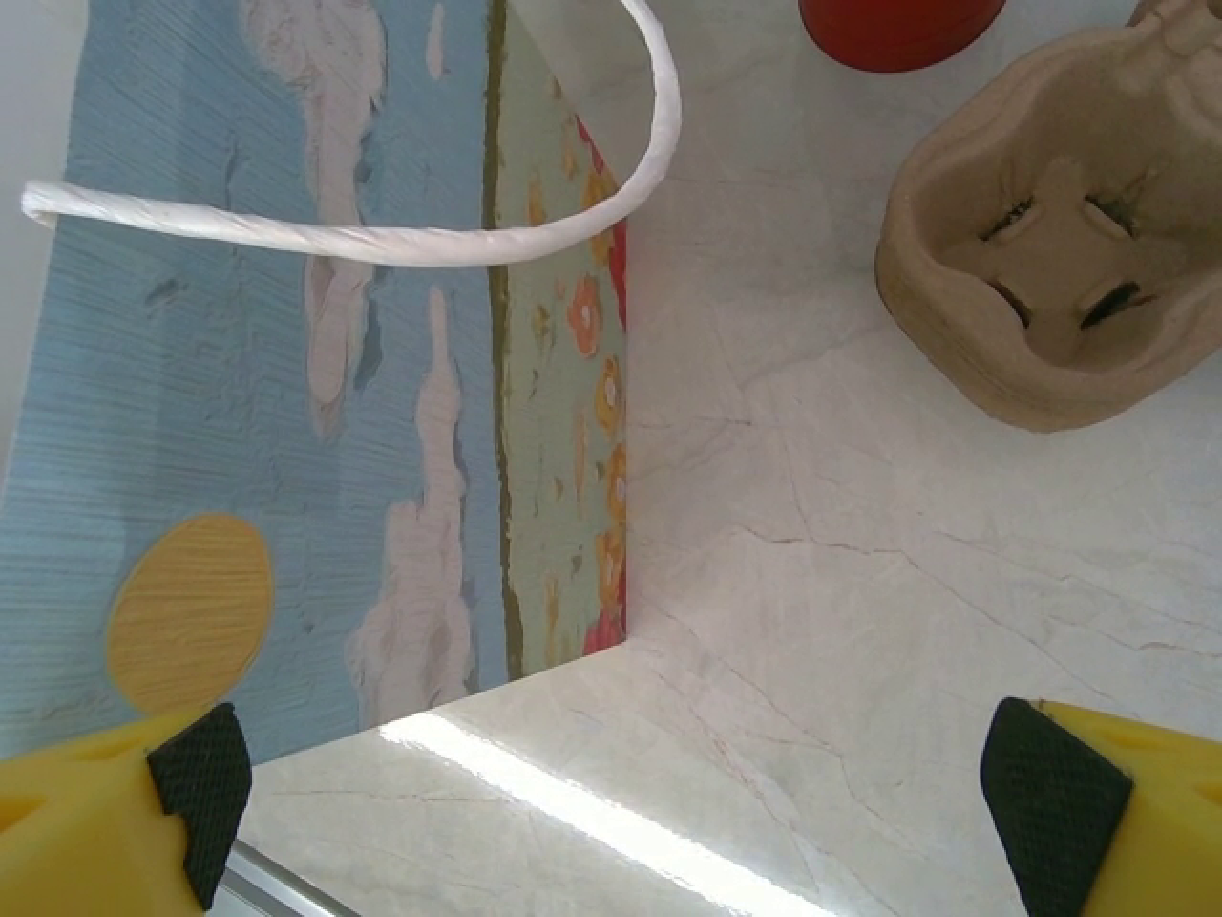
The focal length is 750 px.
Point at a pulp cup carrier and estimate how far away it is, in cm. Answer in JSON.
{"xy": [1041, 268], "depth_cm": 26.2}
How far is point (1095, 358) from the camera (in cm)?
23.6
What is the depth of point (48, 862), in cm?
6.3
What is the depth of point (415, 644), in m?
0.17
